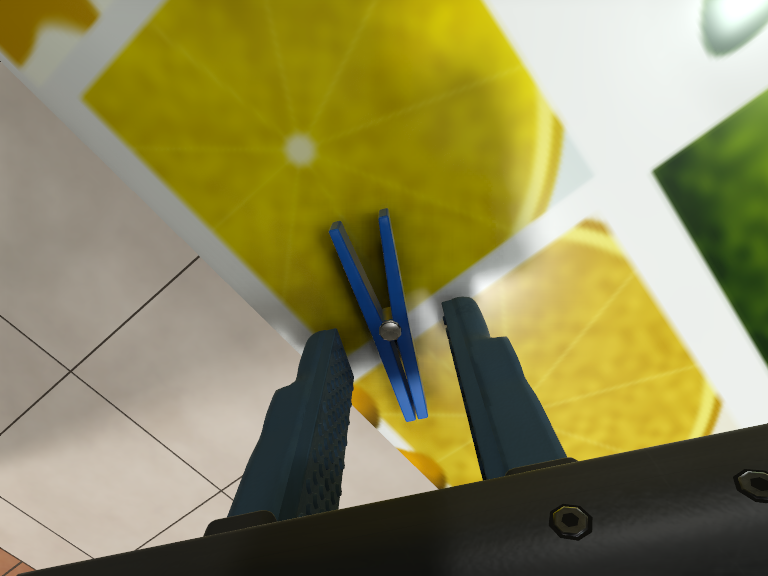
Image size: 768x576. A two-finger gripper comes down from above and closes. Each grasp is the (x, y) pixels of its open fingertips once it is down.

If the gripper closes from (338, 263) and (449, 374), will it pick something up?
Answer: No

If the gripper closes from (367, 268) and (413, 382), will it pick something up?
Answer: No

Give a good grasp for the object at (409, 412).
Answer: [[335, 327], [443, 309]]

